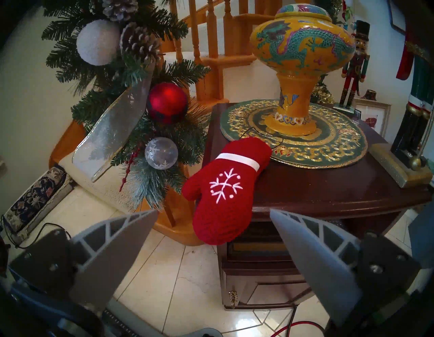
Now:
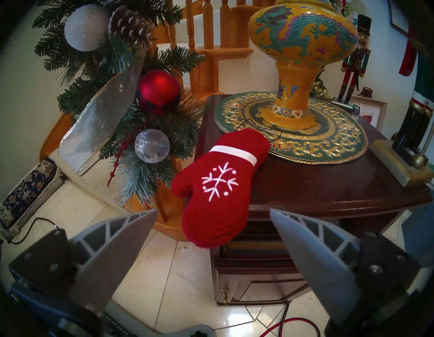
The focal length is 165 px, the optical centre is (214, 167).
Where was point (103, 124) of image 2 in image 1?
[115, 133]
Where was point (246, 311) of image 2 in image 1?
[253, 314]
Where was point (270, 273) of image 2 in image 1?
[276, 275]
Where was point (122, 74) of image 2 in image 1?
[133, 88]
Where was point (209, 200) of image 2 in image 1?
[217, 203]
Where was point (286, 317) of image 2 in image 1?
[293, 321]
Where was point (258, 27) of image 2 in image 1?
[259, 42]
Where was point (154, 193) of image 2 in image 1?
[163, 198]
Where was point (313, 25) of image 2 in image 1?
[310, 38]
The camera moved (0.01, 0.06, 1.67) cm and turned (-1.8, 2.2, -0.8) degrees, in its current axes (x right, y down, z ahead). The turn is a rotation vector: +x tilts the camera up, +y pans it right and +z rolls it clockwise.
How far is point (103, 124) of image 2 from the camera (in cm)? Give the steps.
Match in image 1: (115, 133)
Lens distortion: too large to triangulate
Estimated depth: about 24.8 cm
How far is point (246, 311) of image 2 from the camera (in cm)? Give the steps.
Match in image 1: (253, 314)
Lens distortion: too large to triangulate
Estimated depth: about 57.4 cm
